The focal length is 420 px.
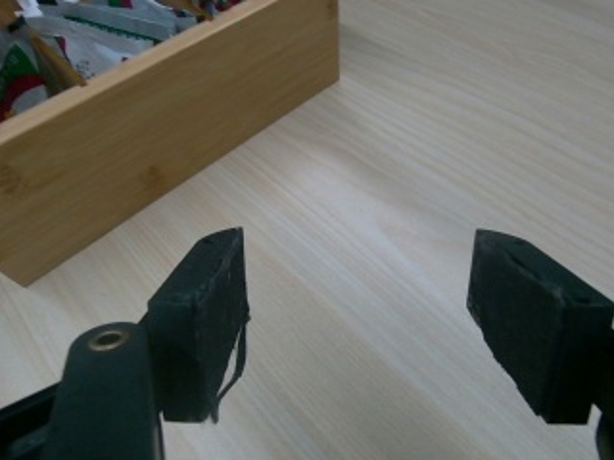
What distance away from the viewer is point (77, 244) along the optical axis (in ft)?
0.733

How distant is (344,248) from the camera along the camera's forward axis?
0.216 m

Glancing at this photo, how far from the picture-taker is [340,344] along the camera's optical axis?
0.187 meters

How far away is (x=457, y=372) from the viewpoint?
0.579ft

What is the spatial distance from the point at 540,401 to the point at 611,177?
0.213 meters

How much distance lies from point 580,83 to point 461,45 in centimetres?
8.7

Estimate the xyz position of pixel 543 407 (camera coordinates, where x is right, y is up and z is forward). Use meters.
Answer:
(0.042, -0.032, 0.073)

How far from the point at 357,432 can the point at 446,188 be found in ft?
0.449

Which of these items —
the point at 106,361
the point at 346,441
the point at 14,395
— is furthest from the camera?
the point at 14,395

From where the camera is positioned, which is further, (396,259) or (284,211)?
(284,211)

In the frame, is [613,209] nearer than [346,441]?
No

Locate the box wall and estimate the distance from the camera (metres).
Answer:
(125, 135), 0.205 metres

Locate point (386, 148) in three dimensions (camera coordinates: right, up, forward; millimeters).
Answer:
(49, 50, 254)

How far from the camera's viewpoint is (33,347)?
0.648 ft

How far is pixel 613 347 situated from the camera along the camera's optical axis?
6.7cm

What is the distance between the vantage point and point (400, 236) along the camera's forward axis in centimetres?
21.7

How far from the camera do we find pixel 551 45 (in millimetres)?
303

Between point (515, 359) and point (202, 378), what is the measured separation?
0.196 feet
